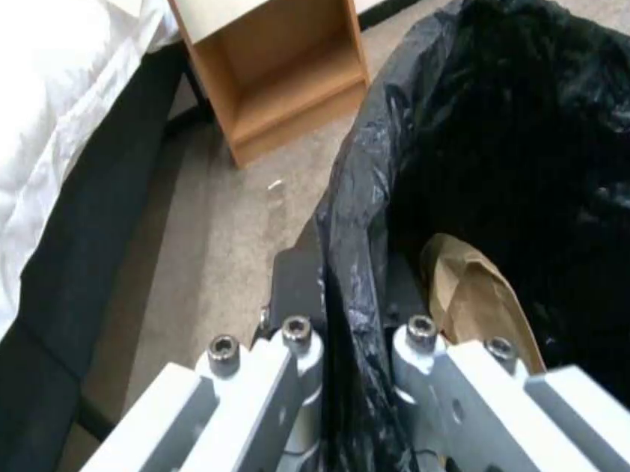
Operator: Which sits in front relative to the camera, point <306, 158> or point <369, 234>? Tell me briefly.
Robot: Point <369, 234>, by the look of it.
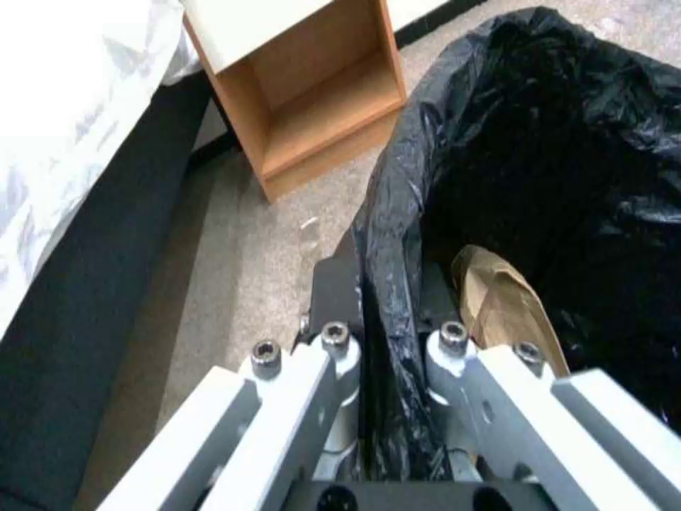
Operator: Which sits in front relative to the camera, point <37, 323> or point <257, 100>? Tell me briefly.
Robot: Point <37, 323>, by the look of it.
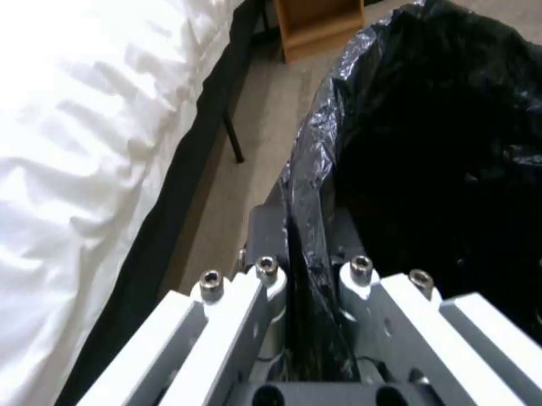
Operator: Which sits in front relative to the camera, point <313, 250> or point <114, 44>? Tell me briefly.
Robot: Point <313, 250>, by the look of it.
